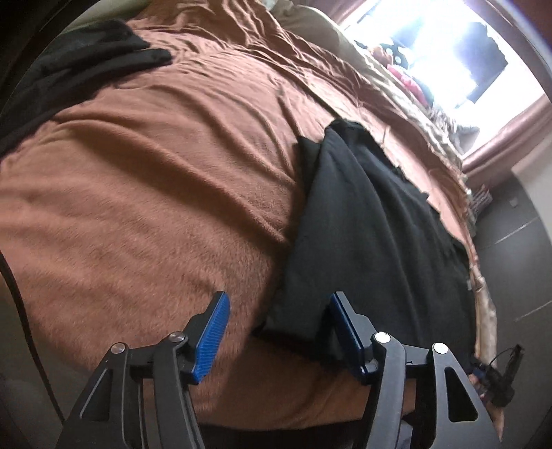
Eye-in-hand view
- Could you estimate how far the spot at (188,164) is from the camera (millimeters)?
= 134
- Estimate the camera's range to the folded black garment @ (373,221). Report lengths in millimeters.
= 174
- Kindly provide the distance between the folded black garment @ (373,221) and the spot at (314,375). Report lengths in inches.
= 5
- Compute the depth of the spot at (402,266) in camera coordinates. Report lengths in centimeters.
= 17
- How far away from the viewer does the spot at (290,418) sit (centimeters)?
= 10
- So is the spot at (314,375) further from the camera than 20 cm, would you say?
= no
